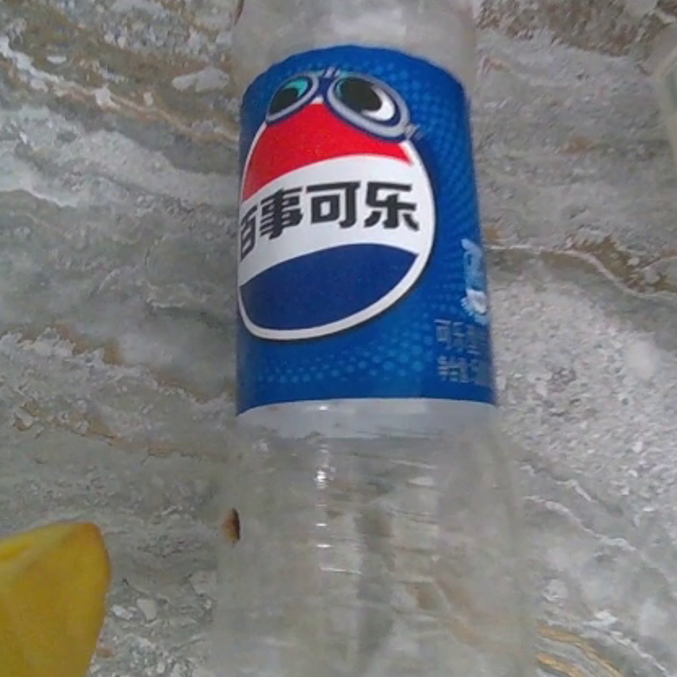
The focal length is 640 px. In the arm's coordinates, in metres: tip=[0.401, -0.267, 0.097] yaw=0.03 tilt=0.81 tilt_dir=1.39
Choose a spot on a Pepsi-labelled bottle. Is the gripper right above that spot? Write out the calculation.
Pepsi-labelled bottle: at (373, 580)
Going straight down, the gripper lands at: (336, 550)
Error right in the picture ≈ 0.010 m
Error up in the picture ≈ -0.006 m
Picture right, in the arm's axes = (cos(yaw), sin(yaw)) = (cos(0.03), sin(0.03)) = (1.000, 0.030)
Picture up, in the arm's axes = (-sin(yaw), cos(yaw)) = (-0.030, 1.000)
Move = error right × picture right + error up × picture up = 0.010 × (1.000, 0.030) + (-0.006) × (-0.030, 1.000) = (0.010, -0.006) m
Target = tip + move = (0.401, -0.267) + (0.010, -0.006) = (0.411, -0.273) m
Length of the move = √(0.010² + (-0.006)²) = 0.012 m
Lined up (within 0.02 m)? 0.012 < 0.02, so yes
